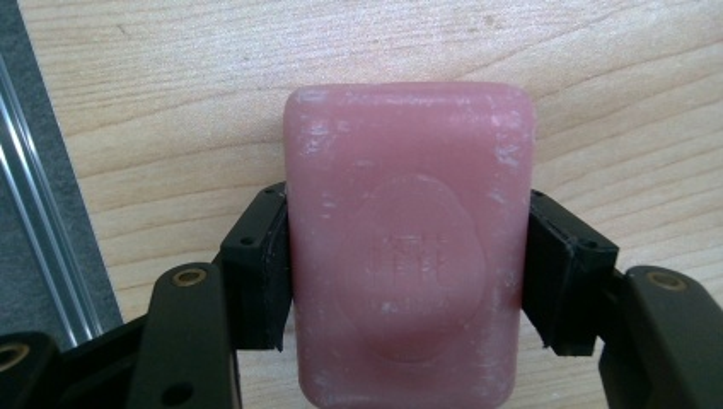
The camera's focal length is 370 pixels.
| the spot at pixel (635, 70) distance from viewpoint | 9.8cm |
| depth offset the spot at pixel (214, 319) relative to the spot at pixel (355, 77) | -4.0cm |
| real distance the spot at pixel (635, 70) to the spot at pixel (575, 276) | 6.6cm |
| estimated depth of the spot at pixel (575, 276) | 7.0cm |
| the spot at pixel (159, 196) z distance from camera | 10.5cm |
